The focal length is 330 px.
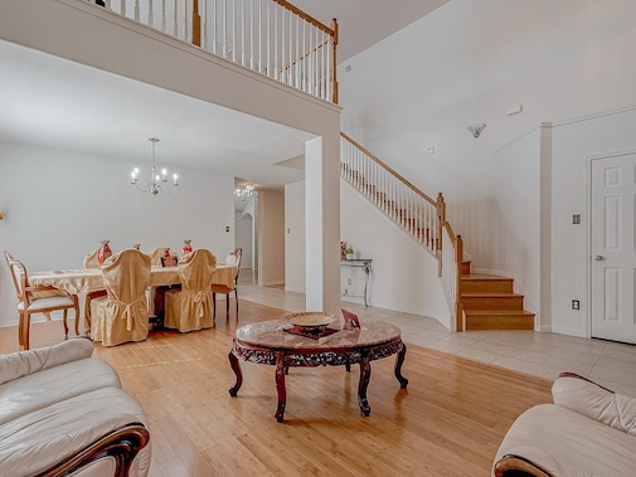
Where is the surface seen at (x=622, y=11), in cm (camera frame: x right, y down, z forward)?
(388, -288, 412)

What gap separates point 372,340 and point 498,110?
507 cm

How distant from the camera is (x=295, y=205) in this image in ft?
26.2

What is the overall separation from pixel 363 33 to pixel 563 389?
7.57 m

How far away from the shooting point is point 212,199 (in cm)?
699

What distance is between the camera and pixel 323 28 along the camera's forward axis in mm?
4342

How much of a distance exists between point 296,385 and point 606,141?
4493mm

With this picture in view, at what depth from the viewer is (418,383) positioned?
109 inches

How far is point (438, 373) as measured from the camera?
2.97 metres

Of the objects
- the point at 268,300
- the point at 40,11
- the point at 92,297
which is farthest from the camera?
the point at 268,300

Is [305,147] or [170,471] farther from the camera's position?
[305,147]

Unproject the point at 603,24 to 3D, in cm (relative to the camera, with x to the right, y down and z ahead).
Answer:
(378, -283, 429)

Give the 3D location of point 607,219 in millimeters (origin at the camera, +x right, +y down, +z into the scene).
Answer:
(3476, -225, 3852)

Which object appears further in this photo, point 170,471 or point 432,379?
point 432,379

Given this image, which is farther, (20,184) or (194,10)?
(20,184)

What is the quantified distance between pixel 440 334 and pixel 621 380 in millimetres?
1806

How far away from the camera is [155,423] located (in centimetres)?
224

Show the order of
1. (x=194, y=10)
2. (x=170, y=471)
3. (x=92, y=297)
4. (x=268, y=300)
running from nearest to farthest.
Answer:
(x=170, y=471), (x=194, y=10), (x=92, y=297), (x=268, y=300)

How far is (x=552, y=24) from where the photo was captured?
4.85 meters

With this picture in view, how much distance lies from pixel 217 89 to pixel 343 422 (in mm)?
3158

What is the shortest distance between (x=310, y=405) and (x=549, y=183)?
4.17 metres

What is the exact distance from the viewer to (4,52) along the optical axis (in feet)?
8.42

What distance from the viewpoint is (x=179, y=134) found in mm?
4418
